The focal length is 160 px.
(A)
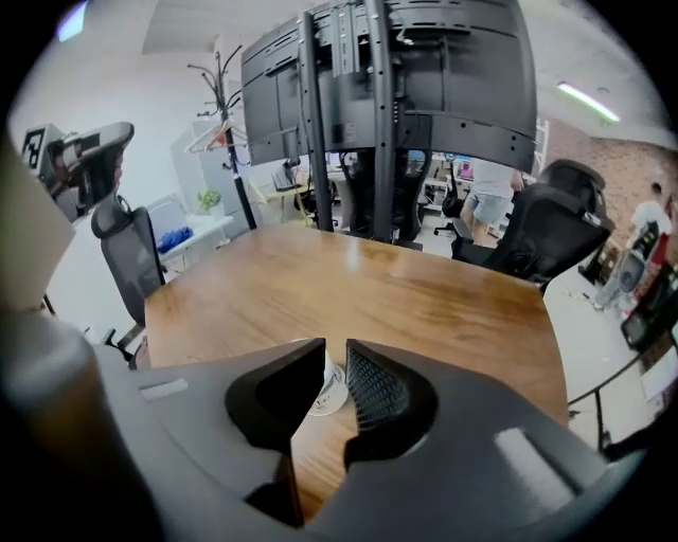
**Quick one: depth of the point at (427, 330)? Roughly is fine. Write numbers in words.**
nine inches

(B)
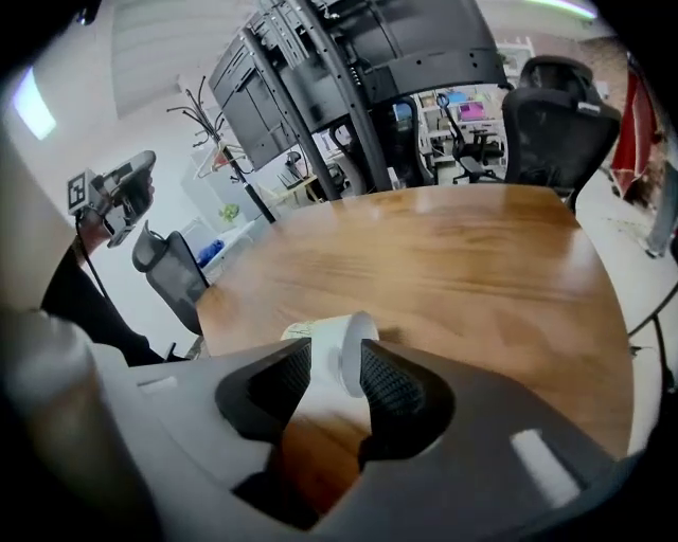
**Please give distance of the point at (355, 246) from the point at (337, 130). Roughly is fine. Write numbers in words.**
thirty-five inches

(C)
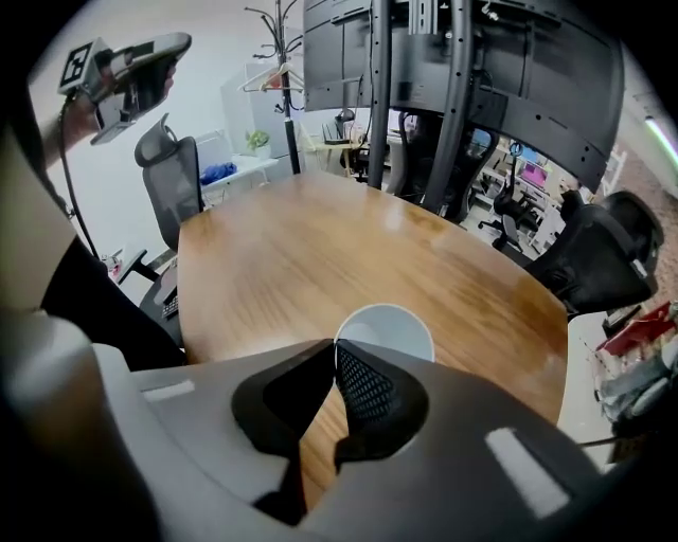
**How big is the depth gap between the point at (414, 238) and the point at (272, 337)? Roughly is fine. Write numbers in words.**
five inches

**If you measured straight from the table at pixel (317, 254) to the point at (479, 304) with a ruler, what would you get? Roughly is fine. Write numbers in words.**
eleven inches

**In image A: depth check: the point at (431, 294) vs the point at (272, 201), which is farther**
the point at (272, 201)

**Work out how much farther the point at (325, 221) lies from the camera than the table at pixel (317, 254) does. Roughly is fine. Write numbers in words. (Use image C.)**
three inches

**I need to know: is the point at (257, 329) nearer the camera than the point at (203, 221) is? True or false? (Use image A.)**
true

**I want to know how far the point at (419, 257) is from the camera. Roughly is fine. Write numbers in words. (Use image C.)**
eleven inches

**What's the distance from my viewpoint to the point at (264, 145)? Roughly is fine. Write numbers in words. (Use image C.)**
thirty inches

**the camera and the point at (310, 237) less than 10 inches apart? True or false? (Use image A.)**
false

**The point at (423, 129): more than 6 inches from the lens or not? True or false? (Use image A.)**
true

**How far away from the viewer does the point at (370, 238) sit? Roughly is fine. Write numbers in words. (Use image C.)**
twelve inches

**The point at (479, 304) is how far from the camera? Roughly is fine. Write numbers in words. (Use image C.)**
eight inches

